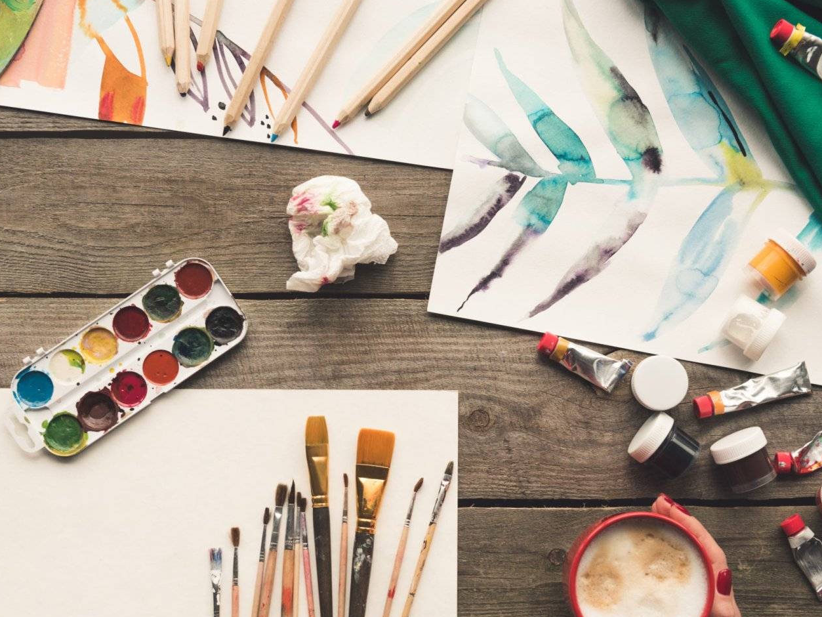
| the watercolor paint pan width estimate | 6 centimeters. |
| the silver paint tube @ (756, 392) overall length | 7 centimeters. |
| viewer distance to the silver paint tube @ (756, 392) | 60 centimeters. |
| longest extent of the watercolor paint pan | 16 centimeters. |
